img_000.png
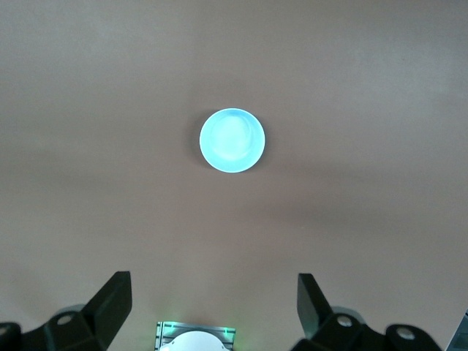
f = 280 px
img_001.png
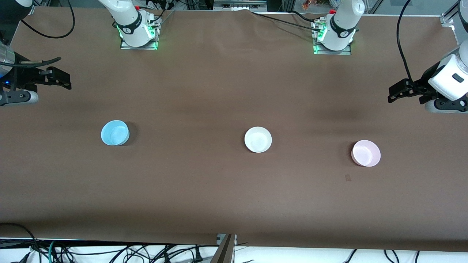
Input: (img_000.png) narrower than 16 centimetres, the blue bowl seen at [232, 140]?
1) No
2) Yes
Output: 2) Yes
